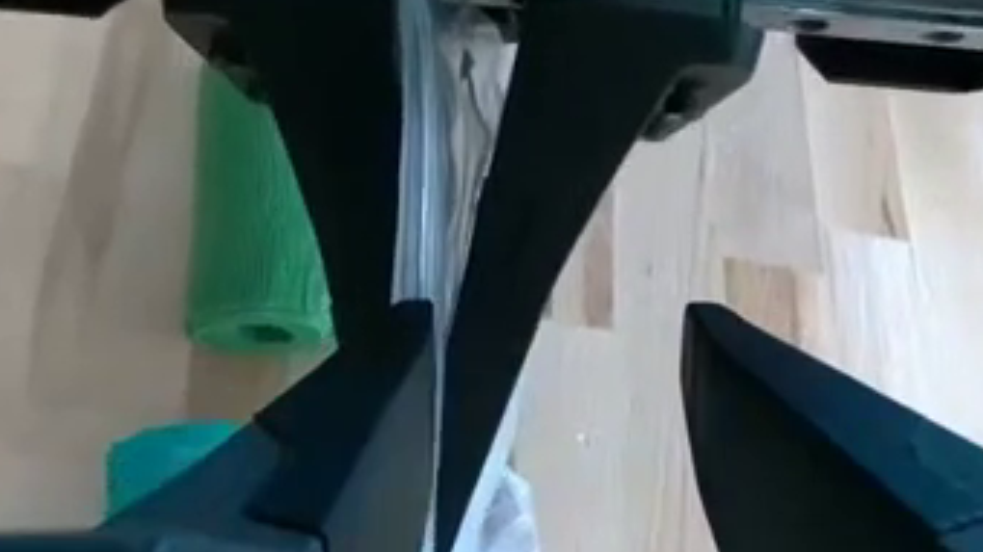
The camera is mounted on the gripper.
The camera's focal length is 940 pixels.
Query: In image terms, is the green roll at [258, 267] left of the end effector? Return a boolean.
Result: True
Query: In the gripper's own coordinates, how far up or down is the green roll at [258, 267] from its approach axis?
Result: Down: 0.053m
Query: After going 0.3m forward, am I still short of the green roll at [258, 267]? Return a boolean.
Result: False
